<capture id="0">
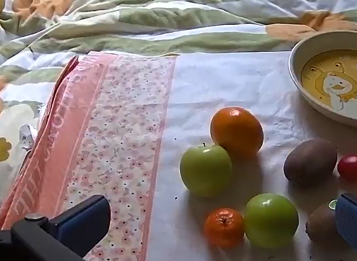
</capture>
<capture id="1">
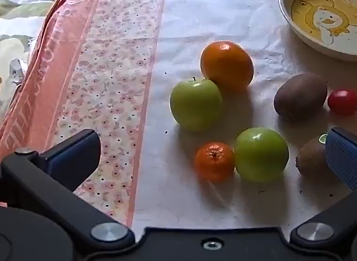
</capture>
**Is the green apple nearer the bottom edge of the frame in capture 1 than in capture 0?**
no

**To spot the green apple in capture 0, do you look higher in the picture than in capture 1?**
no

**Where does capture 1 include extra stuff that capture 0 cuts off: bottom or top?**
bottom

